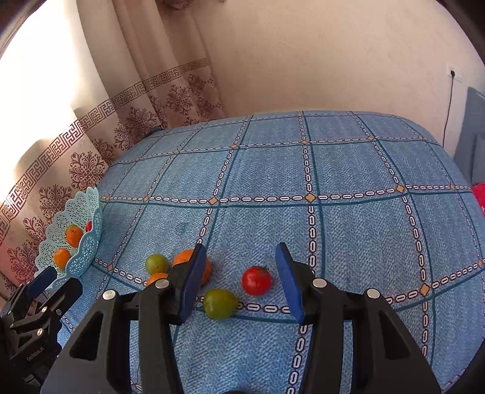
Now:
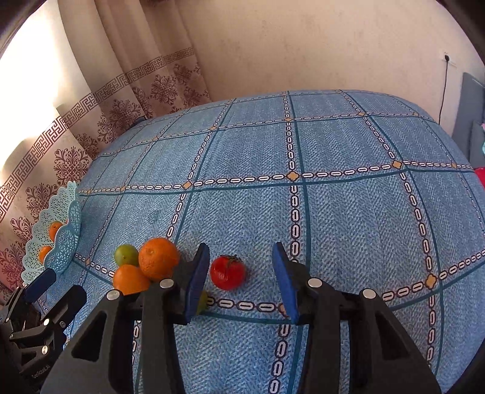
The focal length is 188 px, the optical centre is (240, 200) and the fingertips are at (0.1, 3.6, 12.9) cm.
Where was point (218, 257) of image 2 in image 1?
[249, 268]
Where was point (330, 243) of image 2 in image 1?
[341, 257]
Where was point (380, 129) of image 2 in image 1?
[387, 154]
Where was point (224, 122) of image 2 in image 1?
[244, 140]
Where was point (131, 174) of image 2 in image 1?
[154, 185]
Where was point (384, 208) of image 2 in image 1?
[387, 227]
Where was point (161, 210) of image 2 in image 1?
[188, 223]
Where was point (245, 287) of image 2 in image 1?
[270, 293]
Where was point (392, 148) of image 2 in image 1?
[397, 173]
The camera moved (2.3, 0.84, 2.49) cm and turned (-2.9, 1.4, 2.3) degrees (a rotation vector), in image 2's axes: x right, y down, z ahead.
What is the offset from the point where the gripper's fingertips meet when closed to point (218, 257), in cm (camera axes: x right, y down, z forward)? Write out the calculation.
Match in image 1: (249, 268)
Lens distortion: small
Without the rotation = (249, 268) rotated by (2.9, -1.4, -2.3) degrees = (247, 257)
Parallax in x = 247 - 218 = 29 px
Pixels from centre = 247 - 240 = 7 px
Depth = (focal length × move right - pixels from centre × move ahead) / parallax = (188 × 2.3 - 7 × 2.49) / 29 = (432.4 - 17.43) / 29 = 414.97 / 29 = 14.3 cm
Right of the camera ≈ -1.8 cm
Down from the camera ≈ 4.6 cm
From the fingertips = (right, down, depth) - fingertips = (-1.8, 4.6, 14.3) - (0.1, 3.6, 12.9) = (-1.9, 1.0, 1.4) cm
Would the fingertips close on that exact spot? maybe
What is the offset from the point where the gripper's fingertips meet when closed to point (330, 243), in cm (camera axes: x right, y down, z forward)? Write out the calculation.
Match in image 1: (341, 257)
Lens distortion: too large to triangulate
Depth ≈ 13.8 cm
Right of the camera ≈ 7.3 cm
Down from the camera ≈ 3.5 cm
From the fingertips = (right, down, depth) - fingertips = (7.3, 3.5, 13.8) - (0.1, 3.6, 12.9) = (7.2, -0.1, 0.9) cm
Would the fingertips close on that exact spot? no
